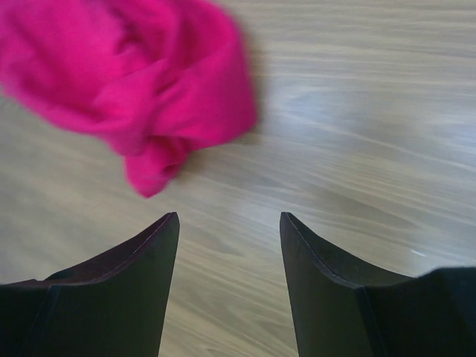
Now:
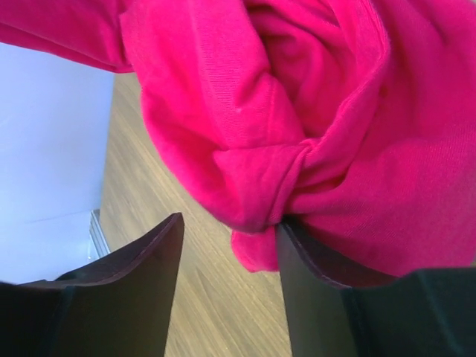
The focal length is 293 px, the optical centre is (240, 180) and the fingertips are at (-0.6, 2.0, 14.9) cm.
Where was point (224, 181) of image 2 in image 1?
[110, 112]
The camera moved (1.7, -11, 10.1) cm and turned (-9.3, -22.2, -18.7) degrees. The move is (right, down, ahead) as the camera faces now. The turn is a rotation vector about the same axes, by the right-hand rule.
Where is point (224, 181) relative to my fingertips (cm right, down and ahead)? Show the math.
Match in image 1: (110, 112)
Lens distortion: small
Without the rotation = (110, 112) rotated by (9.3, 22.2, 18.7) degrees = (261, 47)
Disparity in y = 47 - 181 = -134 px
Pixels from centre = 47 - 180 = -133 px
Depth = (focal length · move down - pixels from centre · move ahead) / disparity = (293 · (-11) - (-133) · 10.1) / (-134) = (-3223 - (-1343.3)) / (-134) = -1879.7 / (-134) = 14.0 cm
Right of the camera = (x - centre x) · depth / focal length = (224 - 240) · 14.0 / 293 = -0.8 cm
Down from the camera = (y - centre y) · depth / focal length = (181 - 180) · 14.0 / 293 = 0.0 cm
From the fingertips = (right, down, depth) - fingertips = (-0.8, 0.0, 14.0) - (-0.6, 2.0, 14.9) = (-0.2, -2.0, -0.9) cm
Between the fingers? no
